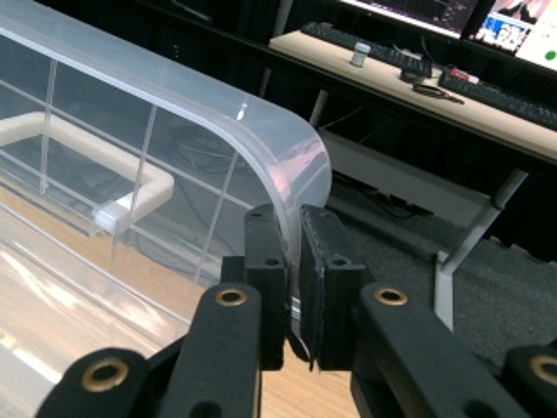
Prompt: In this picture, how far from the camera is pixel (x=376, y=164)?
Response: roughly 1.55 metres

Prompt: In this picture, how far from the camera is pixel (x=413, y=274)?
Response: roughly 1.61 metres

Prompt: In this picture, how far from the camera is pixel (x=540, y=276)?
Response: roughly 1.87 metres

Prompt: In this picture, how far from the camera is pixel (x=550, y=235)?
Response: roughly 1.86 metres

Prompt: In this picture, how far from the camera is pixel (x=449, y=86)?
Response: roughly 1.14 metres

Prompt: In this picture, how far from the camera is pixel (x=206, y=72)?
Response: roughly 1.80 metres

